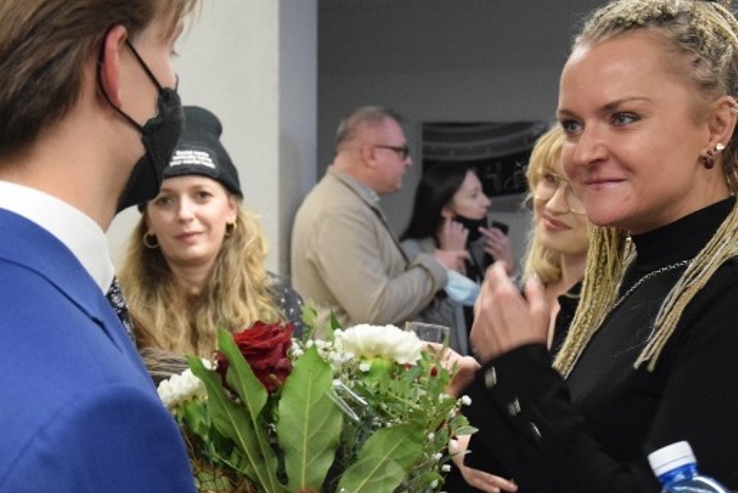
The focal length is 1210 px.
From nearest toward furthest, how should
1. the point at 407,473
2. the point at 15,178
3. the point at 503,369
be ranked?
1. the point at 15,178
2. the point at 407,473
3. the point at 503,369

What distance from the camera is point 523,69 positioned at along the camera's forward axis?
9.84 meters

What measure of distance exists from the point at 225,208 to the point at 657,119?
1810mm

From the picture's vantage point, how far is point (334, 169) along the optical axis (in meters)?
5.25

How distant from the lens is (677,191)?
1.72 metres

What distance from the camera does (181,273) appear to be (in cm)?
331

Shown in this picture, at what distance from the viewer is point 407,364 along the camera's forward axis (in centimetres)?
141

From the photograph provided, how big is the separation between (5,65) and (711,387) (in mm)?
967

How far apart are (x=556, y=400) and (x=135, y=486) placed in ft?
2.52

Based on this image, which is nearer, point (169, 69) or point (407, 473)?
point (169, 69)

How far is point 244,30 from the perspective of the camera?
559 centimetres

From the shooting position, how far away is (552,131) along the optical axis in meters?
3.39

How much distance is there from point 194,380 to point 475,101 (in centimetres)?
872

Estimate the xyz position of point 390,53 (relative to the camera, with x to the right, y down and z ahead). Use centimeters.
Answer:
(18, -160, 1013)

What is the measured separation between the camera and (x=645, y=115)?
1715 millimetres

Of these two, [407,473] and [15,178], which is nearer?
[15,178]

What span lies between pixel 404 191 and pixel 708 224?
8.37 meters

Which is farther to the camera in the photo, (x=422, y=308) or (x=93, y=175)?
(x=422, y=308)

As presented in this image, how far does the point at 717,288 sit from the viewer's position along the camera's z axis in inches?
63.1

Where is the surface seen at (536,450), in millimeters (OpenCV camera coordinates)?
(214, 260, 1538)

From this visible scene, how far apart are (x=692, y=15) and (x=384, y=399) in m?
0.81

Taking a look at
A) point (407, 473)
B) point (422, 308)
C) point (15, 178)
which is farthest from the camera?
point (422, 308)

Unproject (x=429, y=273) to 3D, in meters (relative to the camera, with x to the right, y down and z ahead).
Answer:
(0.26, 0.11, 5.15)
